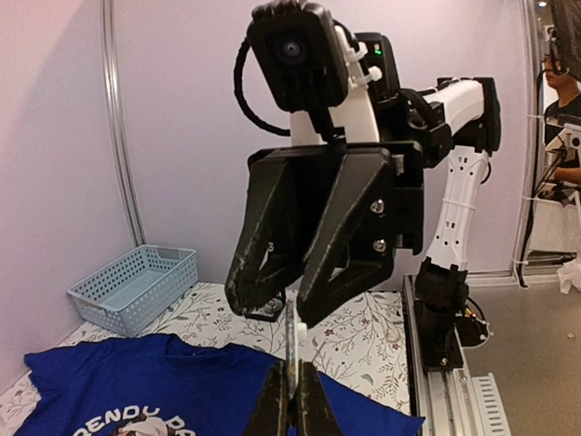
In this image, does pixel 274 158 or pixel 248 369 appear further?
pixel 248 369

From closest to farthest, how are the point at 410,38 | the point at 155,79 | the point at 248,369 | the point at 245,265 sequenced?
1. the point at 245,265
2. the point at 248,369
3. the point at 410,38
4. the point at 155,79

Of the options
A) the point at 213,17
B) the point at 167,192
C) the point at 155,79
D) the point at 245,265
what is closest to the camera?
the point at 245,265

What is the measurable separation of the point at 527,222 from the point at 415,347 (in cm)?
40.0

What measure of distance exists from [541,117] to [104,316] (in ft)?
3.334

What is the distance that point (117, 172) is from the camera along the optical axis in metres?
0.797

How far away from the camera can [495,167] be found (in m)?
0.590

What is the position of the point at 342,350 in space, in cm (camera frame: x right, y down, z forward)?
(9.0, 23.3, 52.0)

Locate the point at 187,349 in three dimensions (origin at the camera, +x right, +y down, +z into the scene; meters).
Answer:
(-0.193, 0.247, 0.541)

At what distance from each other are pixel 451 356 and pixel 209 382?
399mm

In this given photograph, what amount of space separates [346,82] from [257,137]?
581mm

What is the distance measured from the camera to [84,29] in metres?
0.607

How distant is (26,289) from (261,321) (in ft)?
1.694

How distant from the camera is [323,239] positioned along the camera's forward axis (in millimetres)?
120

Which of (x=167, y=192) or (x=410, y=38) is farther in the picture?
(x=167, y=192)

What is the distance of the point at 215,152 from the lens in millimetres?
735

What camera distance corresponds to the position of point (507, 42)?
491 mm

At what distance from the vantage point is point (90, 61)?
25.75 inches

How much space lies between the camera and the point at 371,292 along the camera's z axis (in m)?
0.681

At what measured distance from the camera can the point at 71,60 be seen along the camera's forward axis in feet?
1.937

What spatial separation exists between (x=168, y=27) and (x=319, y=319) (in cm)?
80.5

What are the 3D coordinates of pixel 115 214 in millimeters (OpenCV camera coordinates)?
(-486, -8, 795)

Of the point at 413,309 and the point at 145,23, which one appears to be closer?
the point at 413,309
